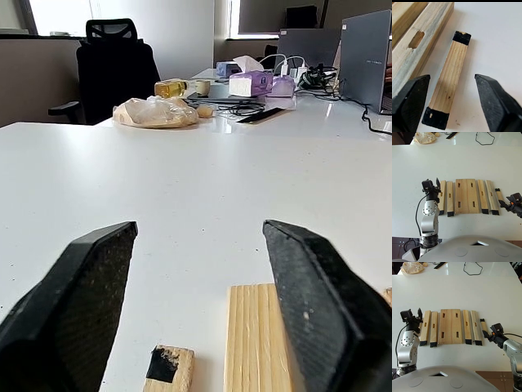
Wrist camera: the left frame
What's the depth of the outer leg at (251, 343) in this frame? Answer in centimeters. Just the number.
14
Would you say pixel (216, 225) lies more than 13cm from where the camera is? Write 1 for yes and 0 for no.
1
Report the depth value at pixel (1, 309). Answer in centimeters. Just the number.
19
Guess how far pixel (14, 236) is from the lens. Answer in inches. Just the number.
11
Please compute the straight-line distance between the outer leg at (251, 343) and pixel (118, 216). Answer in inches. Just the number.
9
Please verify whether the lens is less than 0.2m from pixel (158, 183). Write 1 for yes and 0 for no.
0
